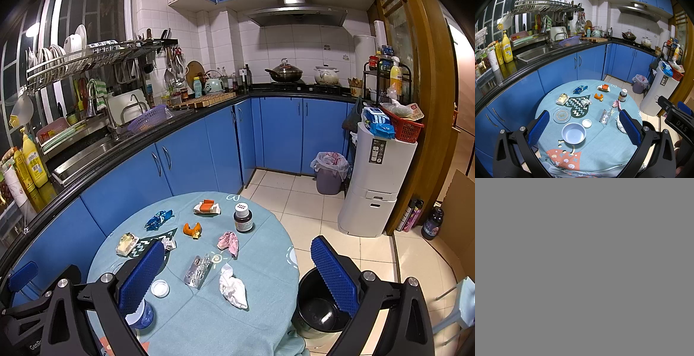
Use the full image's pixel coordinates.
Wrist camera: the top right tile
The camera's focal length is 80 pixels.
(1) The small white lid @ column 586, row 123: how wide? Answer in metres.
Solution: Around 0.043 metres, I'd say.
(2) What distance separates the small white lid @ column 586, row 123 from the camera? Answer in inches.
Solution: Depth: 13.6 inches.
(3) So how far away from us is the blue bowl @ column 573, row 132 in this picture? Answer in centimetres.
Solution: Estimated at 29.7 centimetres.
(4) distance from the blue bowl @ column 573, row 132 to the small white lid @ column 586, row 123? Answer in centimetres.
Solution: ~7.4 centimetres
